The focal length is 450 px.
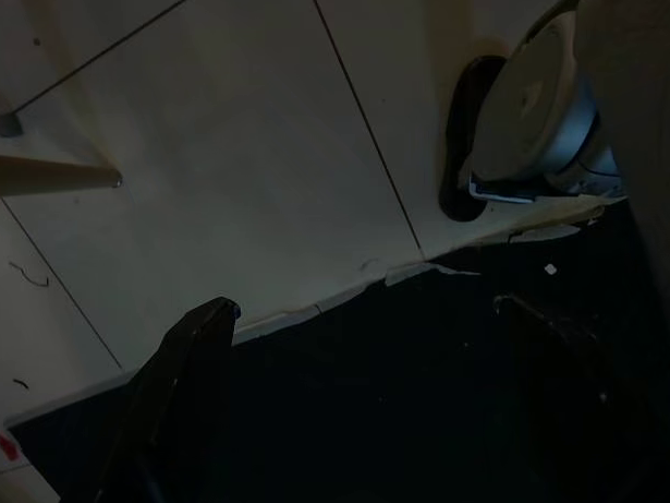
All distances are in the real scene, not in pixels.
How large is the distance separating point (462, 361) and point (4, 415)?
2.783 feet

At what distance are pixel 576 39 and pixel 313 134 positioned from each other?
0.415 m

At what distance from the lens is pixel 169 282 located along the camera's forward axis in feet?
2.267

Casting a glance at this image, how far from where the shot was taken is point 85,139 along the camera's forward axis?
630mm

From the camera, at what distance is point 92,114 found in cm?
61.7

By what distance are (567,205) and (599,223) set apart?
50 mm

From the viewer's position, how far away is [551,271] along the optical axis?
24.18 inches

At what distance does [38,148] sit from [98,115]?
0.382ft

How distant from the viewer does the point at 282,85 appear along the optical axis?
56.7cm

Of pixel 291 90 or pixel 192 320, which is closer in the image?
pixel 192 320

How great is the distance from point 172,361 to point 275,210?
1.826 feet

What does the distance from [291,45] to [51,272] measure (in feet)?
1.720

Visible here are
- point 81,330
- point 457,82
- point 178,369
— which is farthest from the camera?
point 81,330

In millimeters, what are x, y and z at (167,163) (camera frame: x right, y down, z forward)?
(-235, -123, 625)

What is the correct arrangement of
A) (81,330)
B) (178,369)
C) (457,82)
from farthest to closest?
1. (81,330)
2. (457,82)
3. (178,369)

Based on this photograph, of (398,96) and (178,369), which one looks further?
(398,96)

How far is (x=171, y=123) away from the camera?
60.5 cm

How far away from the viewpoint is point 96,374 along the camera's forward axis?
2.554 feet

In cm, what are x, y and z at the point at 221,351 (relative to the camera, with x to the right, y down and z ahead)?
(-2.5, 2.2, 9.7)

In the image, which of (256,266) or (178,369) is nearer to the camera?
(178,369)

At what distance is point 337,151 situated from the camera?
58.6cm

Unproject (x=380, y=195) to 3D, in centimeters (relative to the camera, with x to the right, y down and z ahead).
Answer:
(6.2, -7.5, 60.3)

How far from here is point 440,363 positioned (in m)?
0.676
